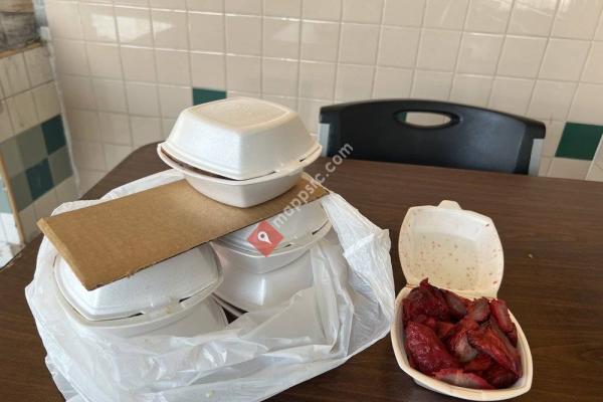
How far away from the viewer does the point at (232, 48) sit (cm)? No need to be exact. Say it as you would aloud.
one hundred twenty-eight centimetres
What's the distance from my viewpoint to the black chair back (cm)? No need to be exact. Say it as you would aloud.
one hundred seven centimetres
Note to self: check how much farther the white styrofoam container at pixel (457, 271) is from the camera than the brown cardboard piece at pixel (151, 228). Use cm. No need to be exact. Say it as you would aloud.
eighteen centimetres
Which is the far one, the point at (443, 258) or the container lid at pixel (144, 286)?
the point at (443, 258)
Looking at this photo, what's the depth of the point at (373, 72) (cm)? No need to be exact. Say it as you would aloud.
one hundred twenty-eight centimetres
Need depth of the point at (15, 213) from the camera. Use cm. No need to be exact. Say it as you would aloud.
one hundred twenty-four centimetres
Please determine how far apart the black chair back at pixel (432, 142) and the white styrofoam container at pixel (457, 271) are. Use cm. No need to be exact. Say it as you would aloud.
thirty-eight centimetres
